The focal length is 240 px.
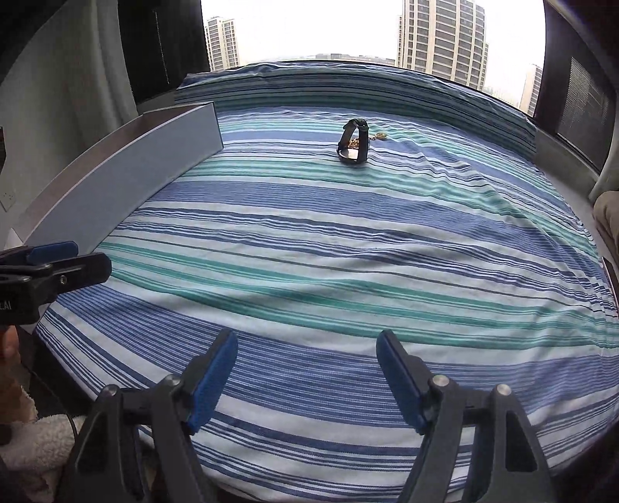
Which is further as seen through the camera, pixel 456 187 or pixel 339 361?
pixel 456 187

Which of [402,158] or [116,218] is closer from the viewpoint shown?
[116,218]

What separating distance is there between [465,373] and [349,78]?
2.271ft

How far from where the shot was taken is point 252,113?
0.549 metres

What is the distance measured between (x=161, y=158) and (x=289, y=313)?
32.0 cm

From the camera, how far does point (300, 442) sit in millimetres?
127

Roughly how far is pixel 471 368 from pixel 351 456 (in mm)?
116

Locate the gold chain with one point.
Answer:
(377, 136)

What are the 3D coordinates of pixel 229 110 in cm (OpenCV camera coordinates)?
(-24.0, -49.5, 60.3)

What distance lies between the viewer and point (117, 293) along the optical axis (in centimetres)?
20.2

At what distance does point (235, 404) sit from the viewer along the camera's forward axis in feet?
0.470

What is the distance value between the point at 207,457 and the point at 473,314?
24.7 cm

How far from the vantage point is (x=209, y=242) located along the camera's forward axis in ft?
0.794

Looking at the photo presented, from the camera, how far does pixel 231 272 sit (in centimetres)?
21.6

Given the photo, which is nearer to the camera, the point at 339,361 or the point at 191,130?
the point at 339,361

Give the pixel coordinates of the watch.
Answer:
(353,144)

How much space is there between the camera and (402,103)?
49.8cm

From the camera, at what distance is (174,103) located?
0.607 meters

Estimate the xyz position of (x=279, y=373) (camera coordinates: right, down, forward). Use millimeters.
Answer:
(-19, 76, 158)
